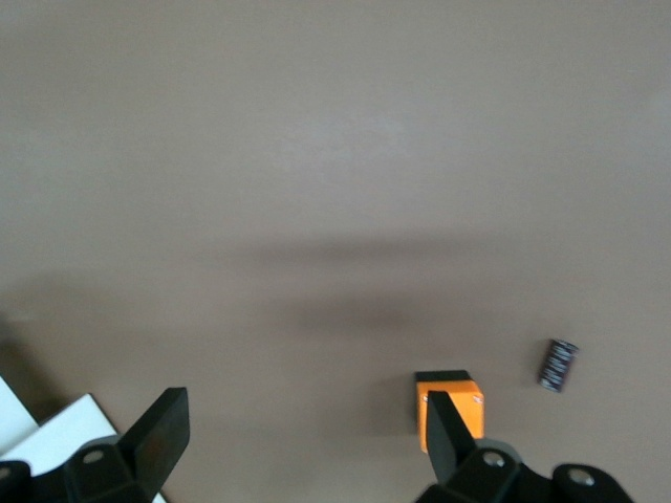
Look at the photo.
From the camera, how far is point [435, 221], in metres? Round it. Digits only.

0.51

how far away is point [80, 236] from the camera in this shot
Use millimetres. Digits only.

535

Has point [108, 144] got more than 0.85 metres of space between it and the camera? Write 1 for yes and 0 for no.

0

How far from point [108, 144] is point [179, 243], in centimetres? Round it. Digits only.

15

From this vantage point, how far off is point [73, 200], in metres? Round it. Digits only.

0.53

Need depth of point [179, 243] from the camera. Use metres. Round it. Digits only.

0.53

